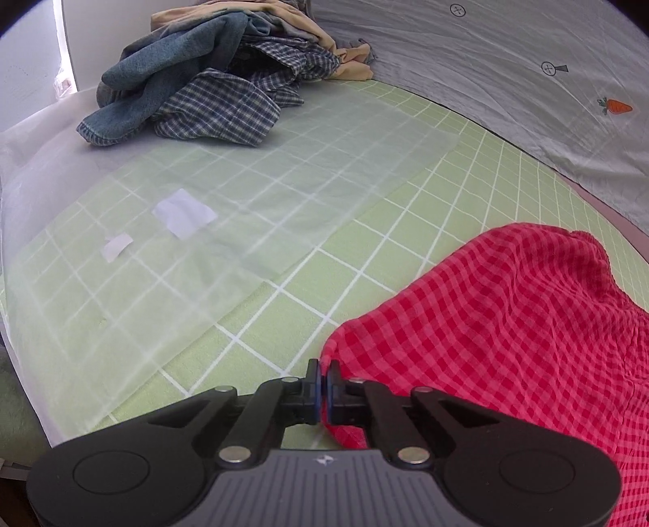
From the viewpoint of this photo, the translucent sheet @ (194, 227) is 22.6 cm away.
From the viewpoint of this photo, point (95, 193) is 23.8 cm away.
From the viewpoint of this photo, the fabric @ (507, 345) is 19.7 cm away.
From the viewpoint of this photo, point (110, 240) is 20.9 cm away.
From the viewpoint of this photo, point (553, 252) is 23.5 cm away.
